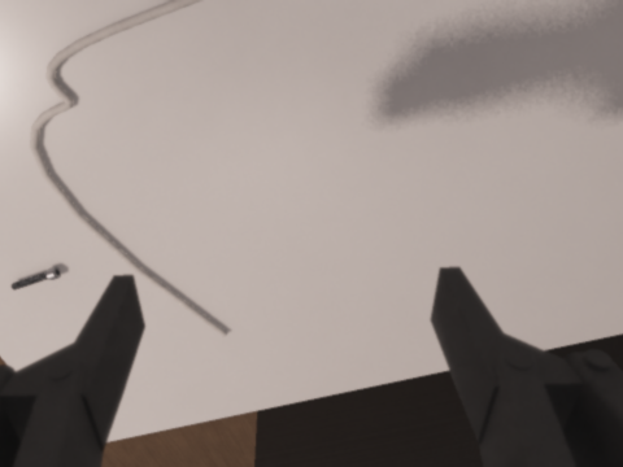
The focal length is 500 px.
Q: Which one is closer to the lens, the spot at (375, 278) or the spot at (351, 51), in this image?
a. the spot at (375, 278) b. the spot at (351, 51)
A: b
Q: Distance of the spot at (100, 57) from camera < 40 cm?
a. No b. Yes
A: b
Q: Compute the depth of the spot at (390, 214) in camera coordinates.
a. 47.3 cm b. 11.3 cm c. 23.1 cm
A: c
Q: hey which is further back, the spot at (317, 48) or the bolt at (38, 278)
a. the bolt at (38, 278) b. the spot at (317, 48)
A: a
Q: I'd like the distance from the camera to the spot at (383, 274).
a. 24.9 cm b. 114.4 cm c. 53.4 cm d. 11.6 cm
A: a
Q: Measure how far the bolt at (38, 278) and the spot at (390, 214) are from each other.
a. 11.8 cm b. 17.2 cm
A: b
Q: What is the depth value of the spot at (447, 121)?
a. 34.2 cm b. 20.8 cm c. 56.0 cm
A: b
